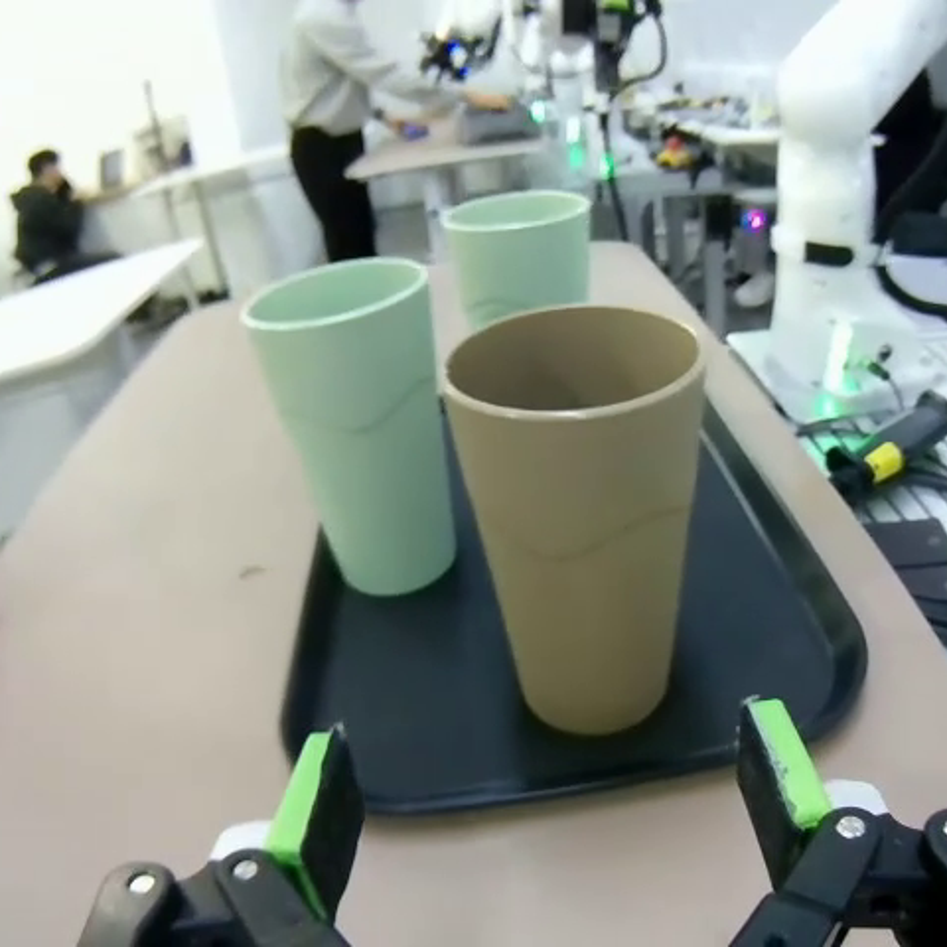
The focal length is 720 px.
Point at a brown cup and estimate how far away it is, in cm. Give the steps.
Pixel: (577, 535)
Endpoints: (476, 519), (689, 519)
Size in pixels = 689 - 476 = 213 px
True size ≈ 7.1 cm
Depth = focal length × true size / size in pixels = 720 × 7.1 / 213 = 24.0 cm
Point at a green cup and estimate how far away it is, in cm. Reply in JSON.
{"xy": [360, 423], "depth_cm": 31.2}
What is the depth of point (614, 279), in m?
0.753
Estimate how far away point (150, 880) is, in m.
0.082
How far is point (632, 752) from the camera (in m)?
0.279
